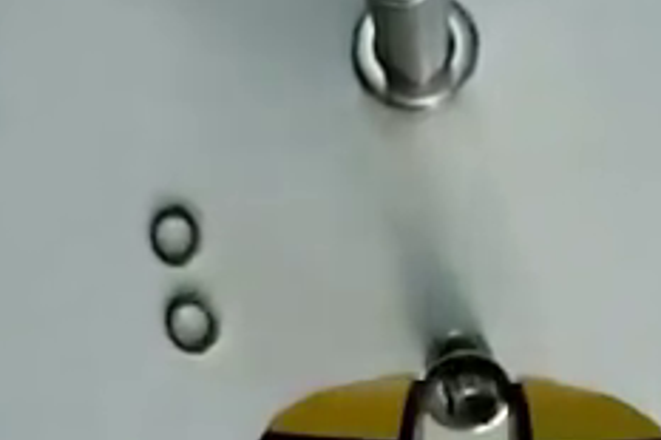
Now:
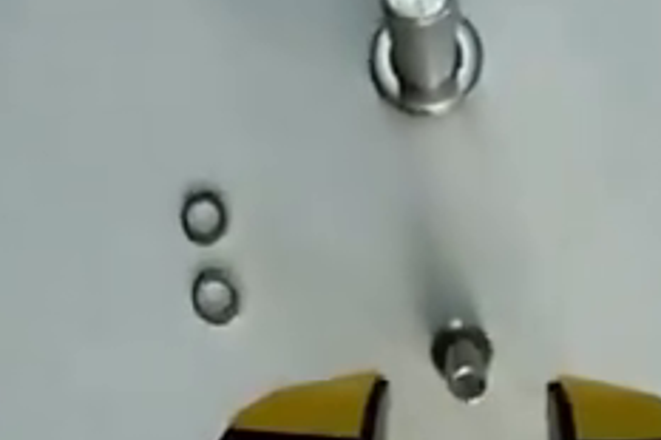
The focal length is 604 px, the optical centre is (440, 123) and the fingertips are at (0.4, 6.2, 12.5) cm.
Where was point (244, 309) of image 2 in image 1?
[222, 335]
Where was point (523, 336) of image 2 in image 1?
[519, 341]
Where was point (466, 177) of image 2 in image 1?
[459, 175]
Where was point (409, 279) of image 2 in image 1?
[402, 288]
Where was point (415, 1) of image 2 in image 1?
out of view
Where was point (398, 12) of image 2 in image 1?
out of view
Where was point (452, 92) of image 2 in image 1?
[444, 84]
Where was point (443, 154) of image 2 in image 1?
[435, 151]
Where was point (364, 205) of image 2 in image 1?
[350, 213]
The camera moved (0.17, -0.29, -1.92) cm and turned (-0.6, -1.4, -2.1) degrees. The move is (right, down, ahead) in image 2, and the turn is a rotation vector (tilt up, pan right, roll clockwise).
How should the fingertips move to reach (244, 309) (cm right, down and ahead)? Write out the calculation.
Same point in image 1: (222, 335)
Lens distortion: too large to triangulate
Estimated depth ≈ 19.1 cm
Right of the camera ≈ -6.7 cm
Down from the camera ≈ 6.3 cm
From the fingertips = (right, down, depth) − fingertips = (-6.7, 6.3, 19.1) − (0.4, 6.2, 12.5) = (-7.1, 0.1, 6.6) cm
Is that point where the fingertips would close? no
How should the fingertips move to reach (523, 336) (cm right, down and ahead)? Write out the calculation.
Same point in image 1: (519, 341)
Lens distortion: small
Without the rotation = (519, 341) rotated by (0.6, 1.4, 2.1) degrees = (526, 338)
Disparity in x = 526 − 523 = 3 px, too small to triangulate
Estimated depth ≈ 18.9 cm
Right of the camera ≈ 2.7 cm
Down from the camera ≈ 7.0 cm
From the fingertips = (right, down, depth) − fingertips = (2.7, 7.0, 18.9) − (0.4, 6.2, 12.5) = (2.3, 0.8, 6.4) cm
Is that point where the fingertips would close? no
